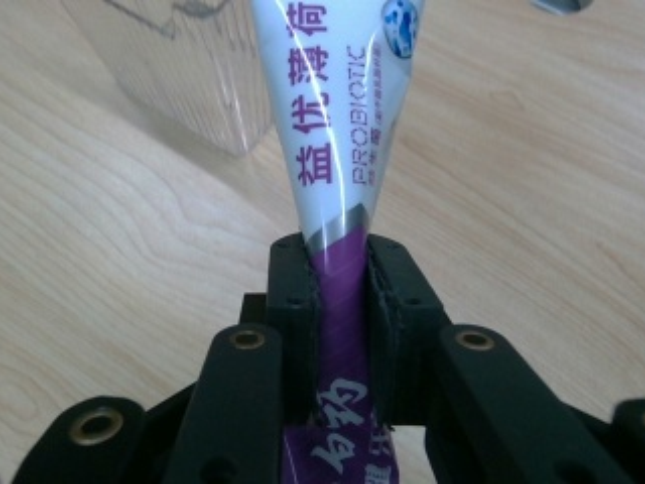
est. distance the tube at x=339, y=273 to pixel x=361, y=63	4.1 cm
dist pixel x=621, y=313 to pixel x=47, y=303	29.0 cm
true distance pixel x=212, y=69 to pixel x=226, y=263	9.8 cm
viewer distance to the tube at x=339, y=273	9.0 cm
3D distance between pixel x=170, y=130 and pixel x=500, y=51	20.6 cm
